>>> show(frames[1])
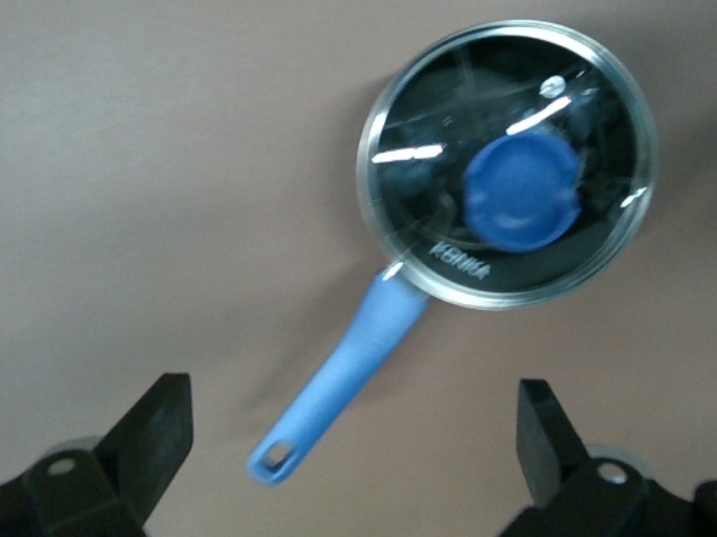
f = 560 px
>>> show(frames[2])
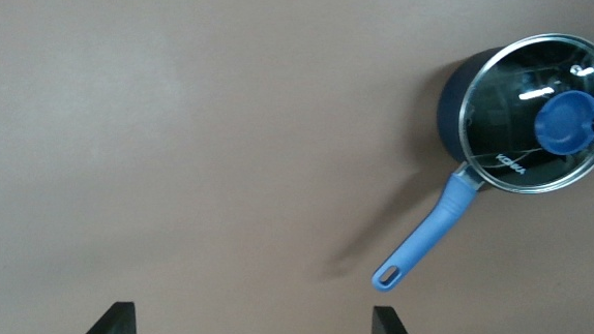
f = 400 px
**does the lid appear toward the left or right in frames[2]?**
right

